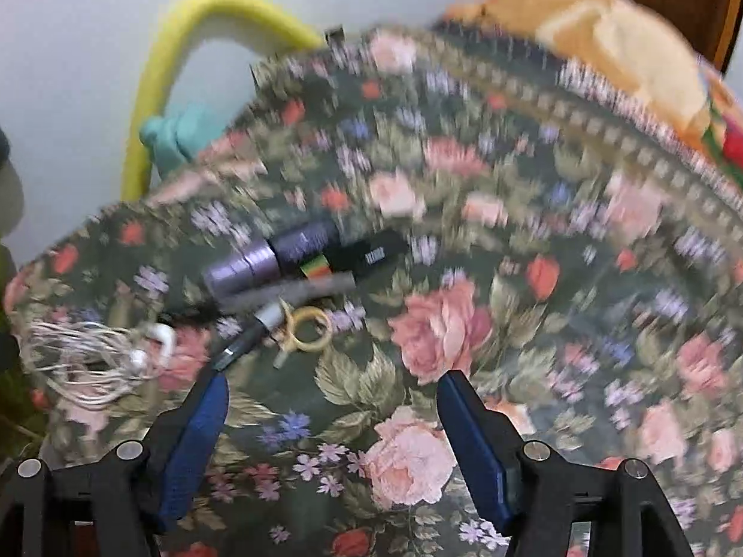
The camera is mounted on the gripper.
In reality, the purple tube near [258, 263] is 2.4 centimetres wide.
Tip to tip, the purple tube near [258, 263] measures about 8.8 centimetres.
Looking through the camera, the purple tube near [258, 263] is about 21.9 centimetres away.
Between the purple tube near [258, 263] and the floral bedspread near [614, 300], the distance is 24.3 centimetres.
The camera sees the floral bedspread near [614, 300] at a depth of 20.1 centimetres.
